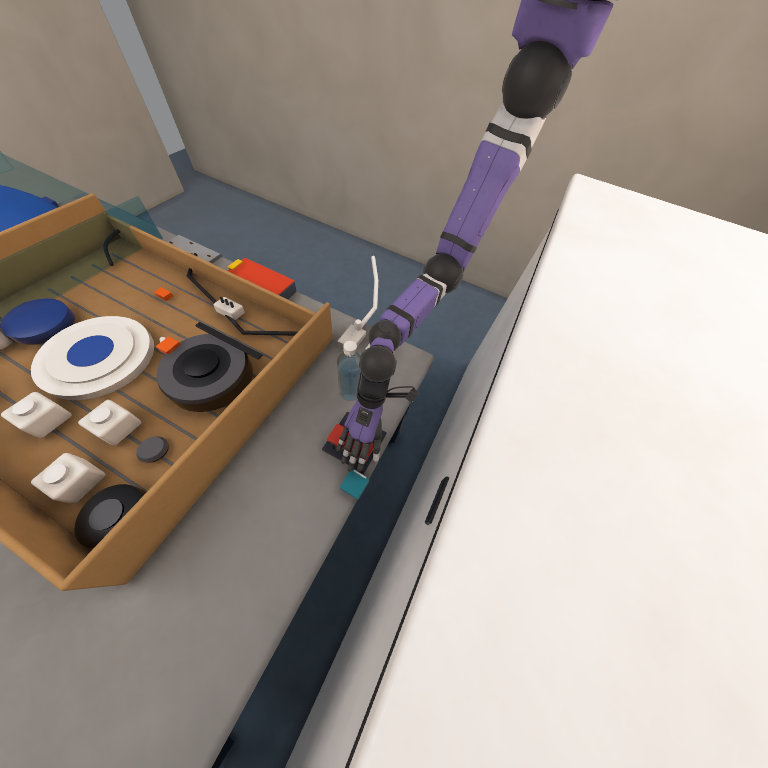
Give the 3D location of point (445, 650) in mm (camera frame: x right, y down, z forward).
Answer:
(65, 280, 306)

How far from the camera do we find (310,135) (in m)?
2.034

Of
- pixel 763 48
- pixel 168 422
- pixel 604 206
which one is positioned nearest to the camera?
pixel 168 422

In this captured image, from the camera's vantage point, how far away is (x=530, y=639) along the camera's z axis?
31.8cm

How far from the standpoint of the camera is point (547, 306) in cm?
60.5

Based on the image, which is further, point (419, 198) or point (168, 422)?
point (419, 198)

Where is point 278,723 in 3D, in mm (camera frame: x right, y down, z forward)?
(-362, 1165, 1001)

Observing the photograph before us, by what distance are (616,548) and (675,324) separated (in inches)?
20.44

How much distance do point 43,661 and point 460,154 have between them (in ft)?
8.001

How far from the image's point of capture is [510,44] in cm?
131.8

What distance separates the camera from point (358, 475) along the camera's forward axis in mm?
735

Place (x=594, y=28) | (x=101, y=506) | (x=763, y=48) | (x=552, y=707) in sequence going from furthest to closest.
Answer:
(x=763, y=48) → (x=101, y=506) → (x=594, y=28) → (x=552, y=707)

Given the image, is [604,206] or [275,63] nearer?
[604,206]

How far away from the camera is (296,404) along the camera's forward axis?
0.840 metres

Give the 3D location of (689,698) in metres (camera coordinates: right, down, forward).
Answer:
(0.319, 0.328, 0.305)

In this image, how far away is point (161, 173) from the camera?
2.367 m

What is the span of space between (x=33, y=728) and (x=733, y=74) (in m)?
2.685

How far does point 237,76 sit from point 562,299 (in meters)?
2.700

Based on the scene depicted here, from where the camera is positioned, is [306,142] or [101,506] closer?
[101,506]

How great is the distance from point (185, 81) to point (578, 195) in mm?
2954

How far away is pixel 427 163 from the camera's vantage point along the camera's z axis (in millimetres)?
1825

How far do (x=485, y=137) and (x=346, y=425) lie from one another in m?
0.673

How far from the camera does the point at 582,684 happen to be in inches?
11.91
